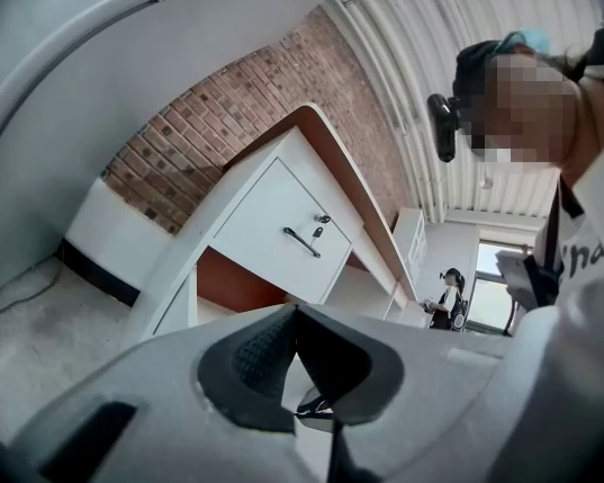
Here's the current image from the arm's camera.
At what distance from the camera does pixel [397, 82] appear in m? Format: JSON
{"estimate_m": 1.116}
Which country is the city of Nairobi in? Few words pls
Kenya
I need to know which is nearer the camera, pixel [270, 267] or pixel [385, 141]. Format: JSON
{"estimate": "pixel [270, 267]"}
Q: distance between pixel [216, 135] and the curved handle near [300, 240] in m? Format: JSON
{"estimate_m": 0.666}
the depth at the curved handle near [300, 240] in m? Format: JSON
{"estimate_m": 0.323}
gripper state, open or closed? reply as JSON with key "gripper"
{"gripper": "closed"}
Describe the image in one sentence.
A tilted fisheye view from a gripper shows a white cabinet with a brown top against a brick-patterned wall, with one person close by on the right and another in the background.
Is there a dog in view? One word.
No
